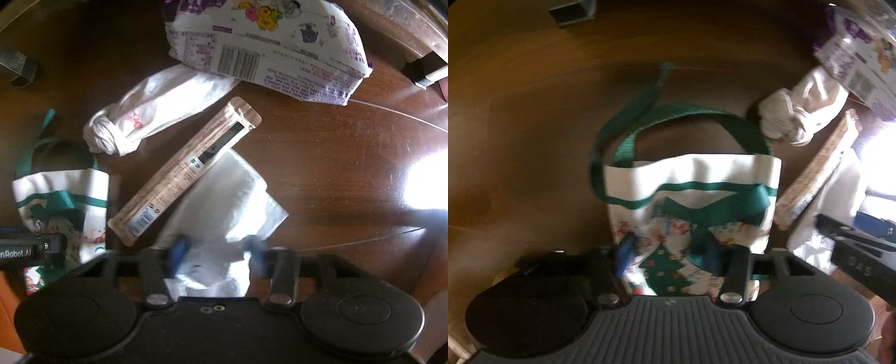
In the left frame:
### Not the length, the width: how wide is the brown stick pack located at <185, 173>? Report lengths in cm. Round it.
Around 3 centimeters

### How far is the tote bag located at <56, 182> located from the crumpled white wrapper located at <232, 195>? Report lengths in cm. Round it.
Around 15 centimeters

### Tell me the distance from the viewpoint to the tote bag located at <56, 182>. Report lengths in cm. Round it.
Around 14 centimeters

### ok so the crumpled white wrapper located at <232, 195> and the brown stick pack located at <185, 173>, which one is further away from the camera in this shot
The brown stick pack

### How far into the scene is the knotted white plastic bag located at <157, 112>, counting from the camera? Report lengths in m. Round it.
Around 0.14 meters

